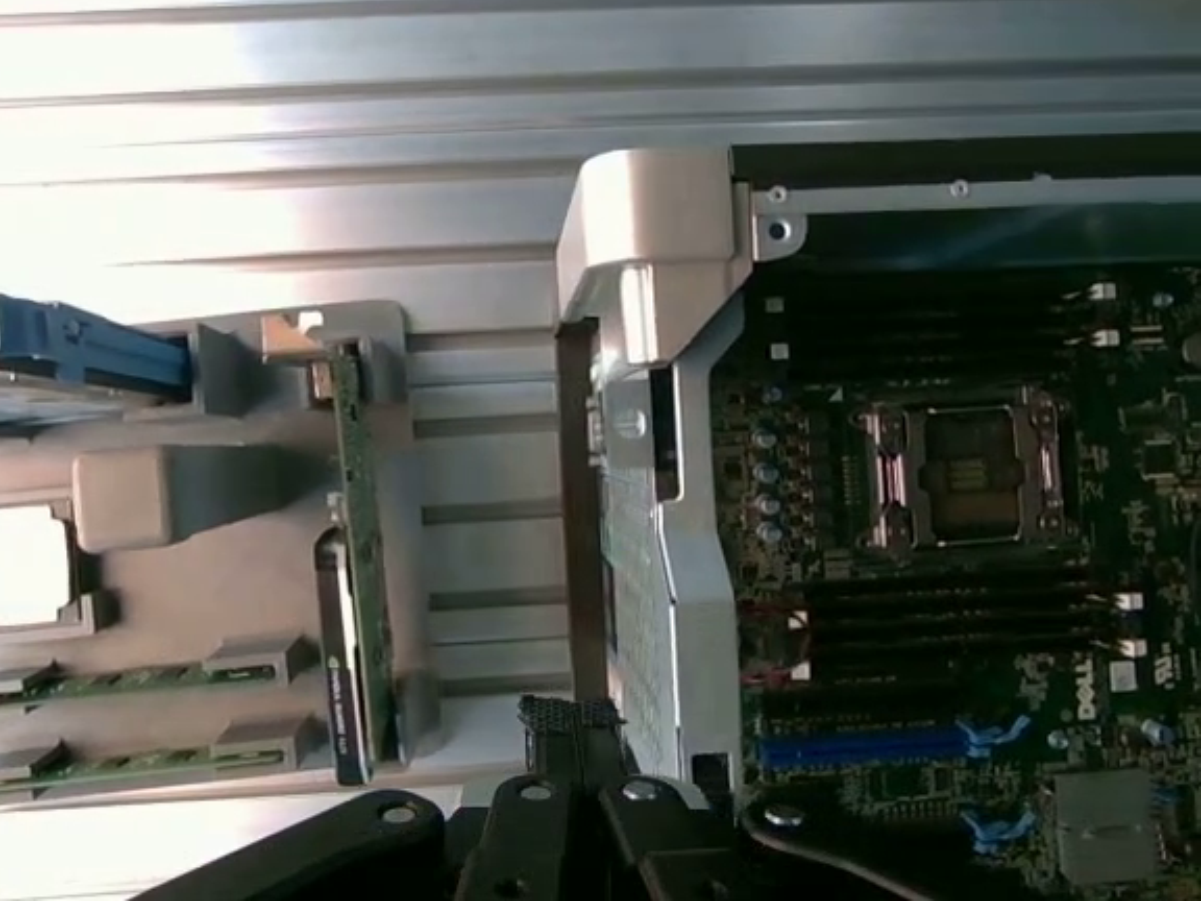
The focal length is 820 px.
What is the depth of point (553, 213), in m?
0.386
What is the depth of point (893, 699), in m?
0.362
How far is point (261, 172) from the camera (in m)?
0.383
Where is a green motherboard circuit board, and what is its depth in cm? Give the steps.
Location: (958, 453)
Edges: (956, 272), (956, 824)
Size in pixels = 824 - 272 = 552 px
Actual size ≈ 24.7 cm
Depth = focal length · actual size / size in pixels = 820 · 24.7 / 552 = 36.7 cm
